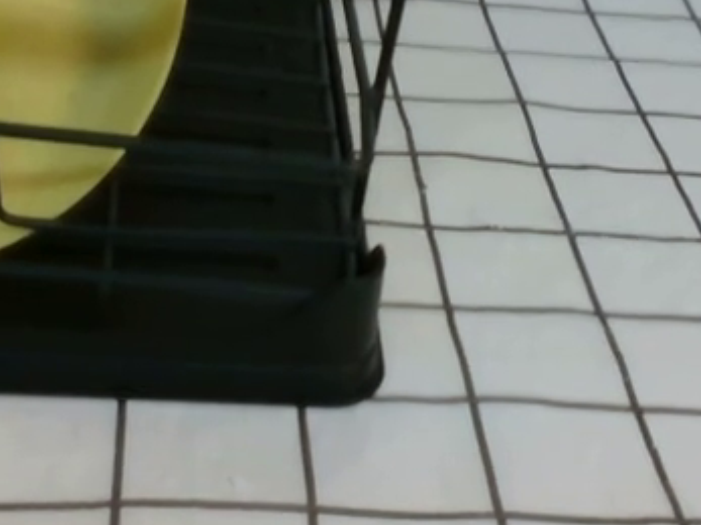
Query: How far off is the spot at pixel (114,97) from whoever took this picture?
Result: 0.337 metres
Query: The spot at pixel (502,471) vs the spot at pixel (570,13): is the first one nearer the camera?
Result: yes
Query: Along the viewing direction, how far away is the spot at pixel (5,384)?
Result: 0.327 metres
